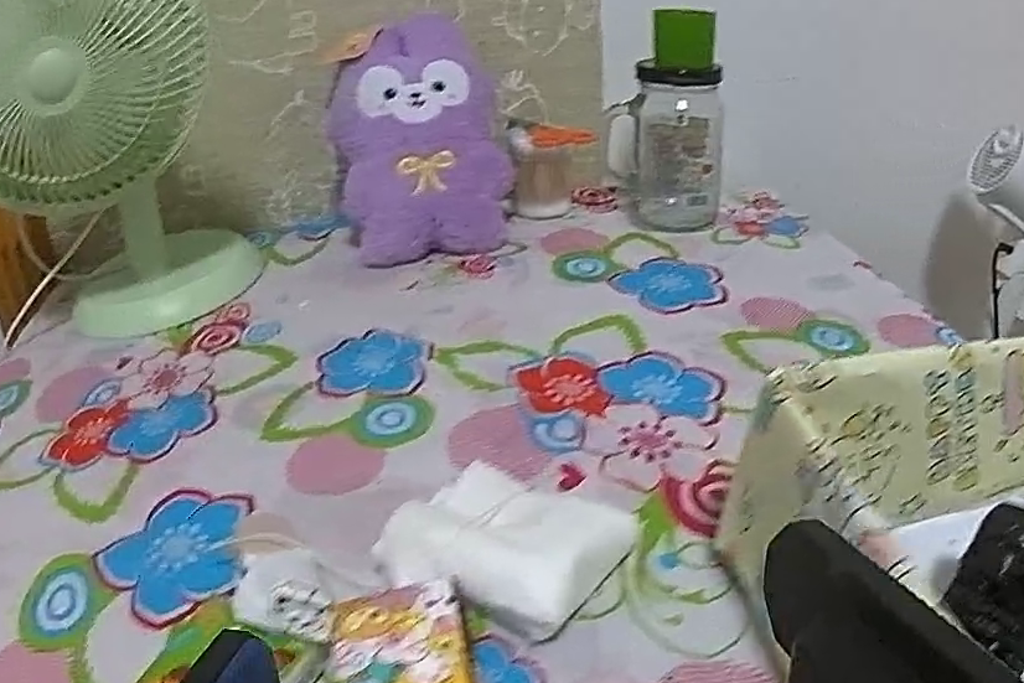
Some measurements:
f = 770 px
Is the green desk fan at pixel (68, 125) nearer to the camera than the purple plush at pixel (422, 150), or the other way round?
green desk fan
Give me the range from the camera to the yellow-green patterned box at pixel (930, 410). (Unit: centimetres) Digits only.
28.1
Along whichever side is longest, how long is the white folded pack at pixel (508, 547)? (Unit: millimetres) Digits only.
99
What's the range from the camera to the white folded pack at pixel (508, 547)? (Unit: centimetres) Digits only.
28.8
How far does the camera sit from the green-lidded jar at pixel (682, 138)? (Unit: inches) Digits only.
23.0
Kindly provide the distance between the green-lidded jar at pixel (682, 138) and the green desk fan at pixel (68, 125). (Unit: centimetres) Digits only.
45.7
